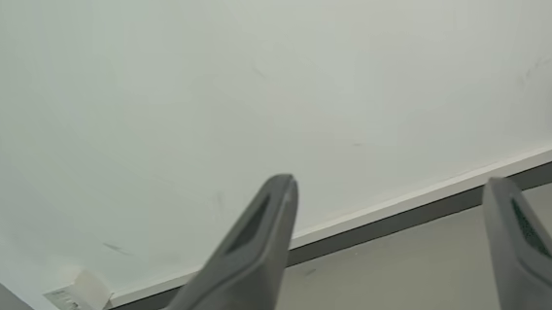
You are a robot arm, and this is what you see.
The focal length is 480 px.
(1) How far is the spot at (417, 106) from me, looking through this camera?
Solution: roughly 69.4 centimetres
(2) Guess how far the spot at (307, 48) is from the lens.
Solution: roughly 68.8 centimetres
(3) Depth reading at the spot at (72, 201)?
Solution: roughly 97.1 centimetres
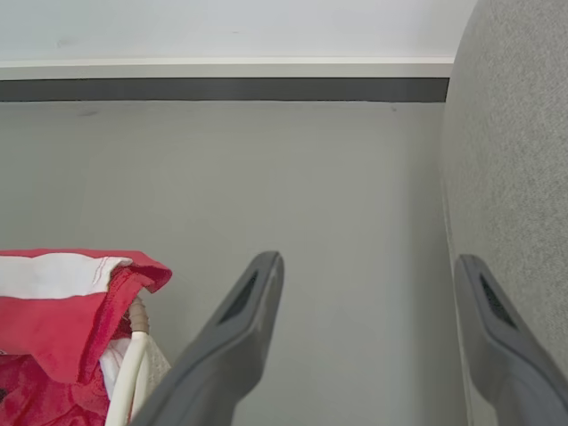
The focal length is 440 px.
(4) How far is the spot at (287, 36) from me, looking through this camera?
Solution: roughly 61.5 centimetres
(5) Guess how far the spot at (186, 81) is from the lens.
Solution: roughly 69.4 centimetres
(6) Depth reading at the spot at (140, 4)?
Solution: roughly 62.1 centimetres
